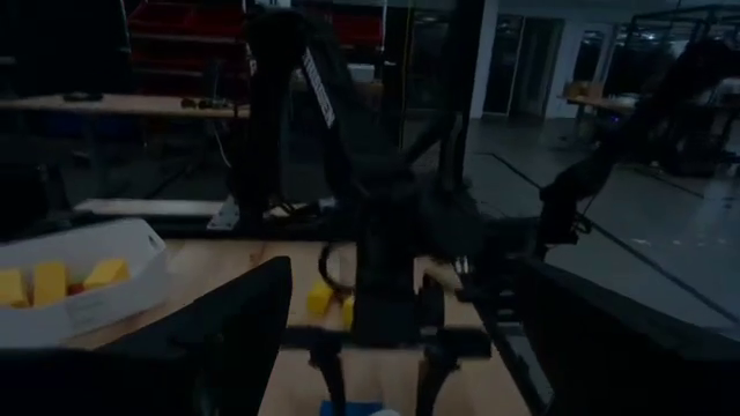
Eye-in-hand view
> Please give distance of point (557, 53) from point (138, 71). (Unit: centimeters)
516.8 cm
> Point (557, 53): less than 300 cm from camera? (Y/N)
N
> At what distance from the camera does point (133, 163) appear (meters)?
3.657 m
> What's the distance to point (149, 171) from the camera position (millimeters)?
3492 mm
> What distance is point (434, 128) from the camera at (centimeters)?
66.3 cm
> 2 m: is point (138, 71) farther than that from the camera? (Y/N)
Y
